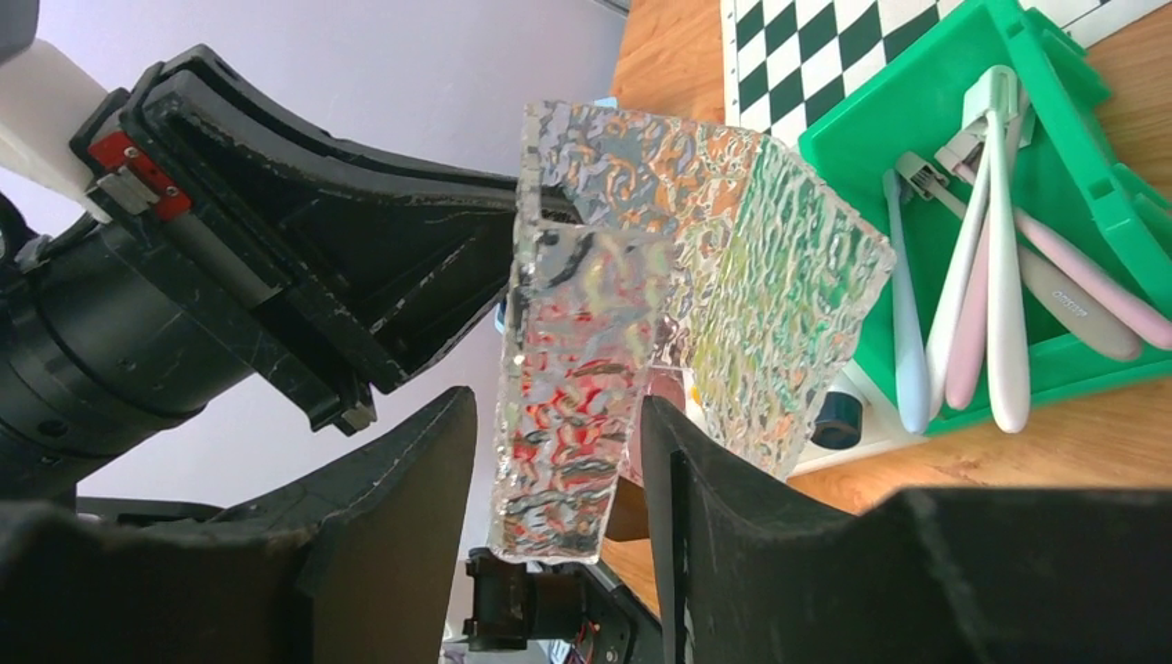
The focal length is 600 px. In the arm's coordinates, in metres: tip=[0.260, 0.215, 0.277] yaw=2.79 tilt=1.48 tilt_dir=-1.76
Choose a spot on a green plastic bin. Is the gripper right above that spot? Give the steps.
Green plastic bin: at (1133, 241)
Going straight down, the gripper lands at: (783, 445)
Error right in the picture ≈ 0.072 m
Error up in the picture ≈ 0.070 m
Picture right, in the arm's axes = (cos(yaw), sin(yaw)) = (cos(2.79), sin(2.79)) = (-0.939, 0.344)
Picture up, in the arm's axes = (-sin(yaw), cos(yaw)) = (-0.344, -0.939)
Move = error right × picture right + error up × picture up = 0.072 × (-0.939, 0.344) + 0.070 × (-0.344, -0.939) = (-0.092, -0.041) m
Target = tip + move = (0.260, 0.215) + (-0.092, -0.041) = (0.168, 0.174) m
Distance to move = √((-0.092)² + (-0.041)²) = 0.101 m
Lined up (within 0.02 m)? 0.101 ≥ 0.02, so no
